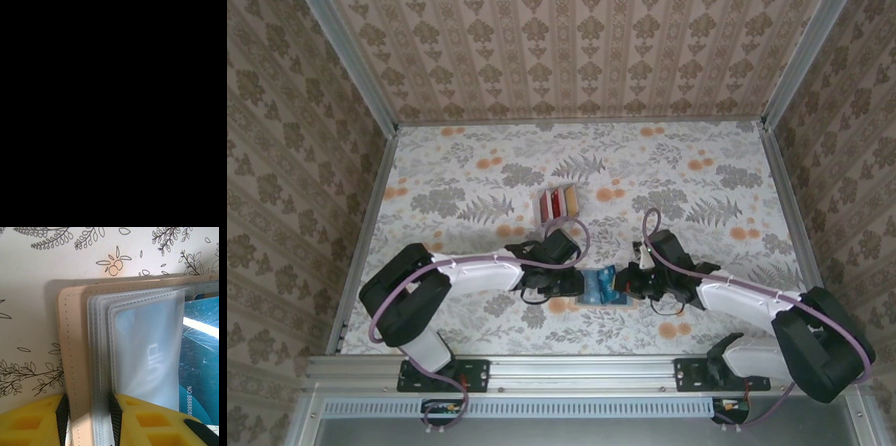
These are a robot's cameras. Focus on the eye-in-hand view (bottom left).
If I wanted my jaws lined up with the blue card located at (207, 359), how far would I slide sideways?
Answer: 0.068 meters right.
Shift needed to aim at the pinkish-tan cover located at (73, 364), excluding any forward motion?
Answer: 0.007 meters left / 0.024 meters up.
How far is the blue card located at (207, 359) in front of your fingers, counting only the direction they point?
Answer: 0.016 meters.
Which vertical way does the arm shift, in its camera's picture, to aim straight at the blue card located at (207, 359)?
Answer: Up.
